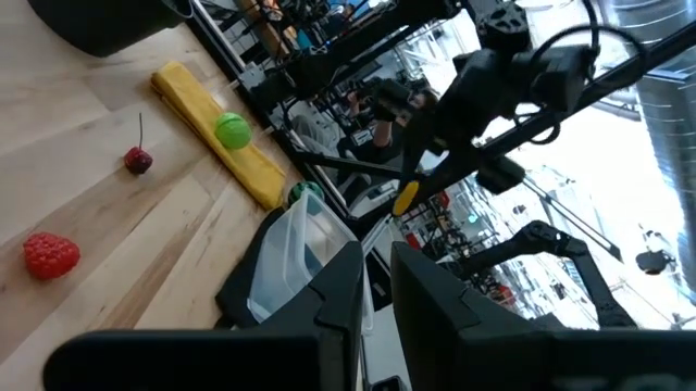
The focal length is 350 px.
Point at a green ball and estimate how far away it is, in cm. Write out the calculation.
Location: (232, 129)
Edges: (220, 114), (244, 146)
Apparent size = √((244 − 220)² + (146 − 114)²) = 40 px
Actual size ≈ 5.2 cm
Distance from the camera = focal length × actual size ÷ apparent size = 350 × 5.2 ÷ 40 = 45.5 cm
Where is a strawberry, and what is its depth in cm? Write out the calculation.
Location: (51, 255)
Edges: (52, 234), (52, 278)
Apparent size = 278 − 234 = 44 px
Actual size ≈ 2.6 cm
Distance from the camera = focal length × actual size ÷ apparent size = 350 × 2.6 ÷ 44 = 20.7 cm
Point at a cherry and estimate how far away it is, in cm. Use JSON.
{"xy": [138, 160], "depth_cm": 31.3}
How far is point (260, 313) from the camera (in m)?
0.343
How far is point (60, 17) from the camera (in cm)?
31.5
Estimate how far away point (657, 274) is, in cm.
359.4
